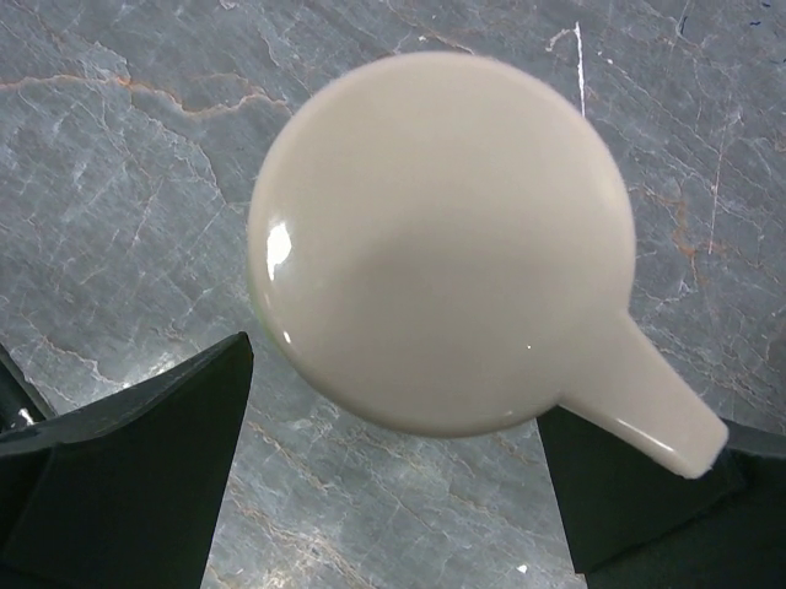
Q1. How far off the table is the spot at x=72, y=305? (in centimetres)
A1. About 0.0 cm

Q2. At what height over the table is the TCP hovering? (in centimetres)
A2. About 8.5 cm

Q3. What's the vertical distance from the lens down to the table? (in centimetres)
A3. About 23.6 cm

